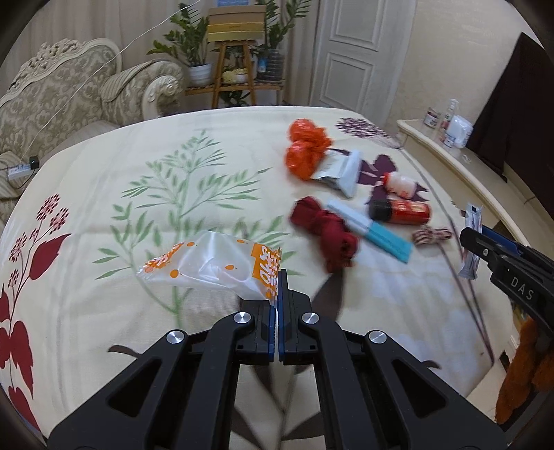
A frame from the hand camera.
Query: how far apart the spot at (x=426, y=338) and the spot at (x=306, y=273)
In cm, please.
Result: approximately 11.5 cm
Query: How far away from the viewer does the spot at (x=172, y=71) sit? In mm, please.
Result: approximately 703 mm
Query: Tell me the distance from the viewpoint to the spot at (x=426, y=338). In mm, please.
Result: approximately 120 mm
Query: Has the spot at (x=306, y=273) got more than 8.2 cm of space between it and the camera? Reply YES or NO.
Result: YES
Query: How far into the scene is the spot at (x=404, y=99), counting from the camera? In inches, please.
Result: approximately 45.0 in
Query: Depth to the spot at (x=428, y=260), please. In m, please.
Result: approximately 0.168 m
